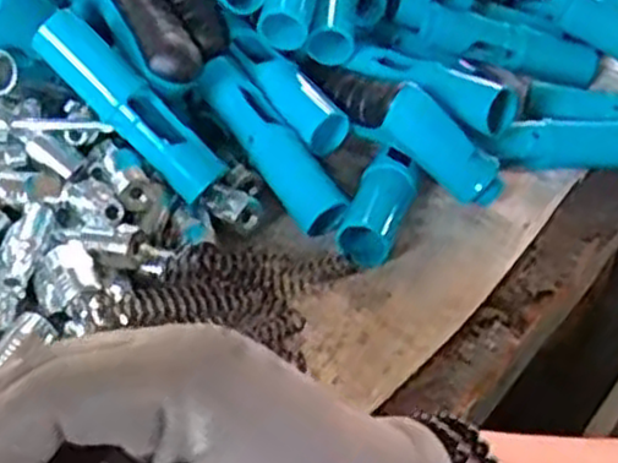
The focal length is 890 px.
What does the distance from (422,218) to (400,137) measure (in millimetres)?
50

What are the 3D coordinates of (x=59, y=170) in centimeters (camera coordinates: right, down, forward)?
(-13.8, -3.3, 50.1)

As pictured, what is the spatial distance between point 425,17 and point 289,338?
0.27 metres

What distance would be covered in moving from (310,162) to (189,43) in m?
0.10

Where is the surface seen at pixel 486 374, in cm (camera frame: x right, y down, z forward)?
(8.9, 7.2, 44.3)

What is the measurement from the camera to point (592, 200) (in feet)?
1.77

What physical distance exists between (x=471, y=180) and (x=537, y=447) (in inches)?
9.22

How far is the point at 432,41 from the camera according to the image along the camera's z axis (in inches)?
23.94

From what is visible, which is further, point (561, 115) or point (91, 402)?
point (561, 115)

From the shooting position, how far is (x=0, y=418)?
0.23 metres

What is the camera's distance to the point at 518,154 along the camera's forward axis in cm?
55.6

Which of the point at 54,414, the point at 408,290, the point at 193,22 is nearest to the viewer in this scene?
the point at 54,414

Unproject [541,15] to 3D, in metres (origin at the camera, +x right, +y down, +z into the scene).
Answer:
(0.170, -0.158, 0.648)

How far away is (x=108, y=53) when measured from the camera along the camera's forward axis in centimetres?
48.9

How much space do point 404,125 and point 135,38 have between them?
0.524ft

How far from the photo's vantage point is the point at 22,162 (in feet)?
1.61

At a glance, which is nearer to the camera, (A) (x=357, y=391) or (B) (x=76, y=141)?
(A) (x=357, y=391)

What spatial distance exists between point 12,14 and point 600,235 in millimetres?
357

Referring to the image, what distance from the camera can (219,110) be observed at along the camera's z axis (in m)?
0.53

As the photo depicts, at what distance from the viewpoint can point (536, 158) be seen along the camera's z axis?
557 millimetres

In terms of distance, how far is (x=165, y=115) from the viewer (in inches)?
19.47

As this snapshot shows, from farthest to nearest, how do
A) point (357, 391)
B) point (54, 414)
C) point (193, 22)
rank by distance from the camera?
point (193, 22) > point (357, 391) > point (54, 414)

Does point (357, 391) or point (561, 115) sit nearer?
point (357, 391)
